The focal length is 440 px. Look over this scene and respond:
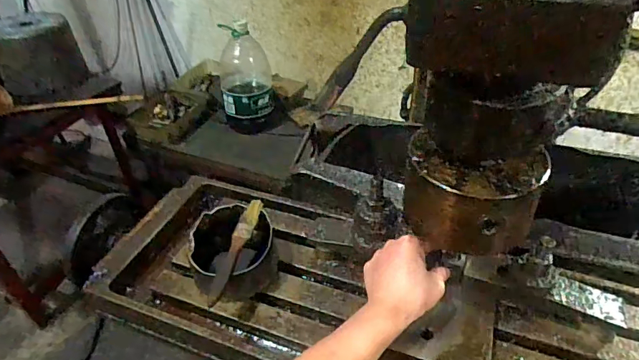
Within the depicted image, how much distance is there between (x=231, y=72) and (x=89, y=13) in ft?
2.695

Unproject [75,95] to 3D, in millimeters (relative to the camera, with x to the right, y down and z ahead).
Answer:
(-743, -259, 1344)

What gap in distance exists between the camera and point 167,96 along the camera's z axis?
161.8 cm

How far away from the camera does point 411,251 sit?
1.480 feet

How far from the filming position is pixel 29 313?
60.35 inches

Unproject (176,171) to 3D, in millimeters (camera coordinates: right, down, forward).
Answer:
(-540, -34, 1668)

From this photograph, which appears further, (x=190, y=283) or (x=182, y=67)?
(x=182, y=67)

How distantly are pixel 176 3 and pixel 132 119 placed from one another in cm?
71.5

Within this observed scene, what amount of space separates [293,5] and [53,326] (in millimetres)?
1425

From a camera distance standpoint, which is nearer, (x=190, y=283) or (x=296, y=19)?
(x=190, y=283)

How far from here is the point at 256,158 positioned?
1544mm

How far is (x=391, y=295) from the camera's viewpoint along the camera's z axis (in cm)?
42.5

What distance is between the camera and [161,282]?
1.784 feet

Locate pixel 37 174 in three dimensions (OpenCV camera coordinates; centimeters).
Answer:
(-112.6, -2.1, 176.2)

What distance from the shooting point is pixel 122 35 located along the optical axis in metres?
2.033

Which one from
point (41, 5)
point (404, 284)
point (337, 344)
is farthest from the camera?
point (41, 5)

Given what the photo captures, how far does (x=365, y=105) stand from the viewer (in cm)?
179.5

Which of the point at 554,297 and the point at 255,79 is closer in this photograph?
the point at 554,297

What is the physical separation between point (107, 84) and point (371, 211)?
1.294 meters

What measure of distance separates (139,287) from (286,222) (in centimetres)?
21.5

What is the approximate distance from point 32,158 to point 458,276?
174.7 cm

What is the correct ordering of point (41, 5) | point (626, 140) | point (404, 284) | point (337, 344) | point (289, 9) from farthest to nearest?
point (41, 5), point (289, 9), point (626, 140), point (404, 284), point (337, 344)

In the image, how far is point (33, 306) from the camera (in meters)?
1.554
